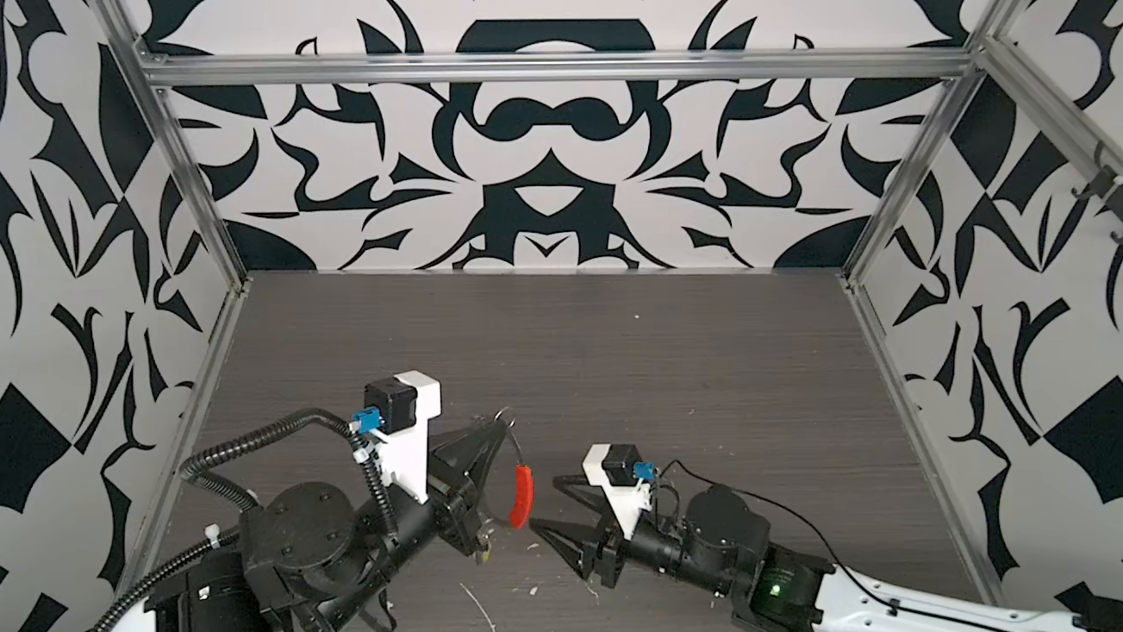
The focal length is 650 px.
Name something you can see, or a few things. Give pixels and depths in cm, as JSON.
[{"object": "aluminium horizontal frame bar", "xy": [619, 65], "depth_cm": 93.2}]
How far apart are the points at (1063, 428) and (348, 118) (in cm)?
107.3
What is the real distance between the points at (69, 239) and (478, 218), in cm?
61.8
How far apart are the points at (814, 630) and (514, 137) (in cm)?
81.0
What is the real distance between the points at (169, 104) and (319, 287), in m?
0.400
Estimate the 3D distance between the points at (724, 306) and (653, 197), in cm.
25.1
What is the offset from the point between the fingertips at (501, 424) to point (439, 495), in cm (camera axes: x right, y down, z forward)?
-4.3, 4.0, -9.0
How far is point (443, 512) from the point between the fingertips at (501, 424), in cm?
10.8
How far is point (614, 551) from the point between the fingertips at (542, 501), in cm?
11.2
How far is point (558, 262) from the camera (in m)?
1.251
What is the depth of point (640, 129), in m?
1.054
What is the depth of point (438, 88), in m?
1.003
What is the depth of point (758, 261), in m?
1.273
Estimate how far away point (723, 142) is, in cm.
107.7
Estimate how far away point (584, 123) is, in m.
1.059
